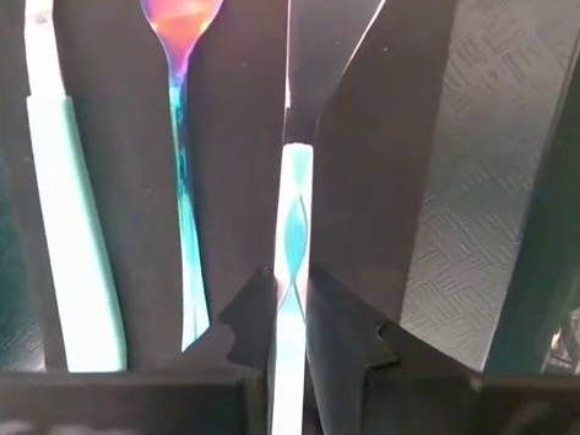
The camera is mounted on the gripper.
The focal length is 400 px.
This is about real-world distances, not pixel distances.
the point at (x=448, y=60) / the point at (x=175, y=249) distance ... 86 mm
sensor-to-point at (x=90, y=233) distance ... 110 mm
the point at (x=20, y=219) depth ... 115 mm
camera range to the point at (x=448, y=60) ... 93 mm
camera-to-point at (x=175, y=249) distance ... 115 mm
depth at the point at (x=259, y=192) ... 107 mm
